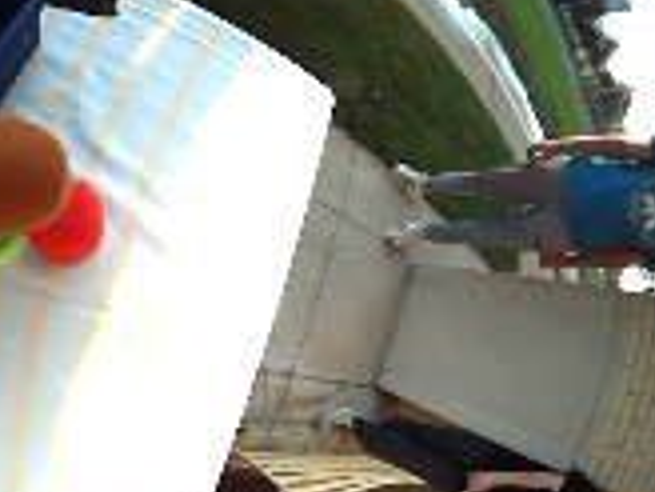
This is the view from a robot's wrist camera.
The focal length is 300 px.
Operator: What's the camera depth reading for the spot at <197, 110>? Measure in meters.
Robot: 0.33 metres.
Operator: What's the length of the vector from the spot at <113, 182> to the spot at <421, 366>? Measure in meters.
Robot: 1.75 metres.
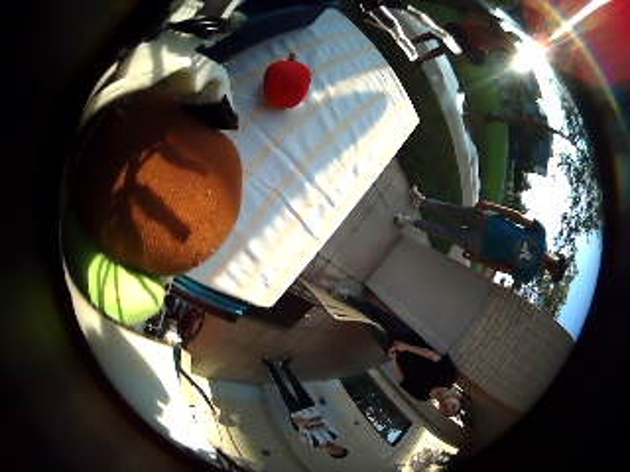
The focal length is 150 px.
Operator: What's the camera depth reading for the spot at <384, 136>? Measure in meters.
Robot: 0.34 metres.
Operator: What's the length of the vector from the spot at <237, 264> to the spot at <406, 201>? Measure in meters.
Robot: 1.80 metres.
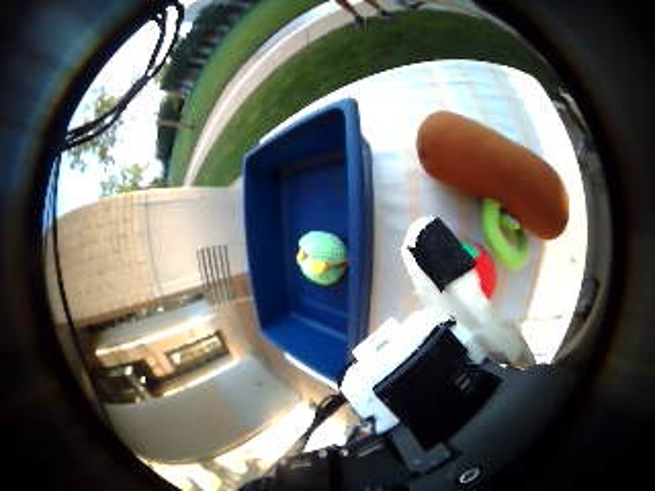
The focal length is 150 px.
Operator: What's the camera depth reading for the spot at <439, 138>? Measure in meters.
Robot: 0.10 metres.
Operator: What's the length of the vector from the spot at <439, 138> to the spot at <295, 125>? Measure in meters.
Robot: 0.17 metres.
